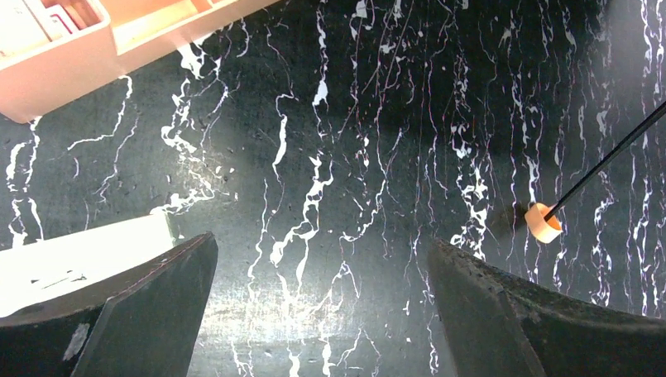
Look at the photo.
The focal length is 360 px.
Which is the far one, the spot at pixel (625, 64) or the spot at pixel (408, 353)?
The spot at pixel (625, 64)
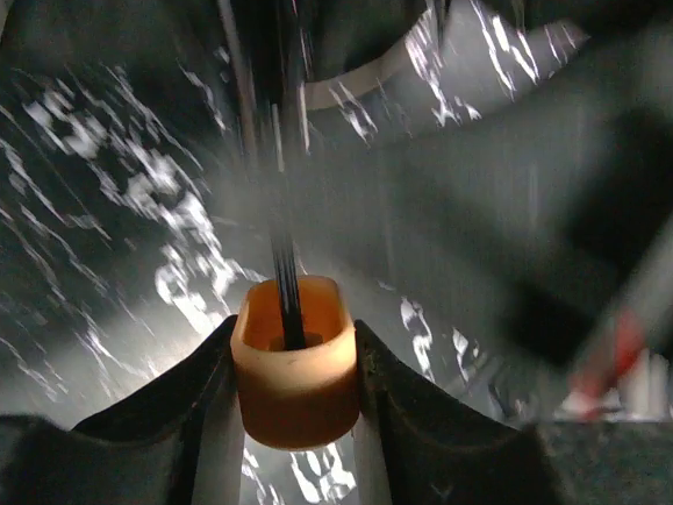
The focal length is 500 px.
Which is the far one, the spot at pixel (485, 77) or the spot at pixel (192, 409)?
The spot at pixel (485, 77)
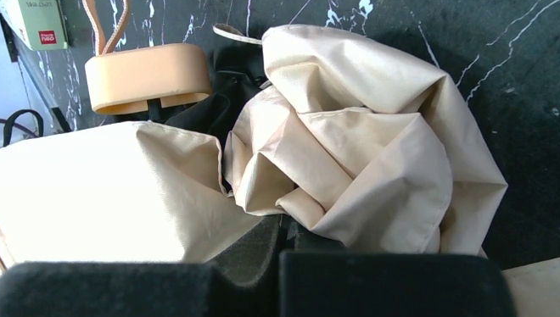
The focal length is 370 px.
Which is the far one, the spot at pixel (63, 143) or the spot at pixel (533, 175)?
The spot at pixel (63, 143)
